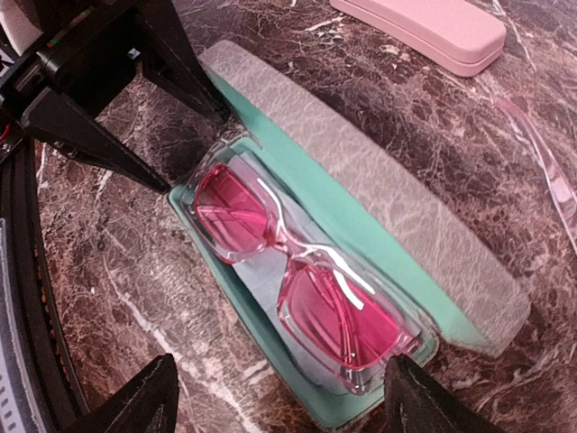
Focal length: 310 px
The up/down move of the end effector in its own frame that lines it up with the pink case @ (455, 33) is 13 centimetres up.
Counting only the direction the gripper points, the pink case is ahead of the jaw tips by 15 centimetres.
